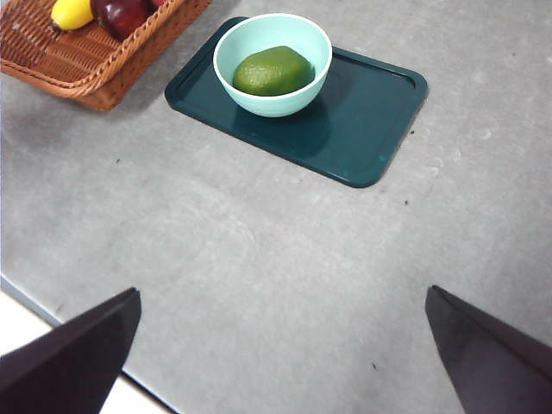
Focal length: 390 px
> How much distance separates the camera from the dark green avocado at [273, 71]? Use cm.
approx. 39.2 centimeters
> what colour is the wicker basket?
orange-brown
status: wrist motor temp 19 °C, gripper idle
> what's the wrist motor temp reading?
19 °C
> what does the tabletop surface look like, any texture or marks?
It has a mottled, concrete-like look with small dark specks.
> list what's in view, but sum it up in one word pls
Food
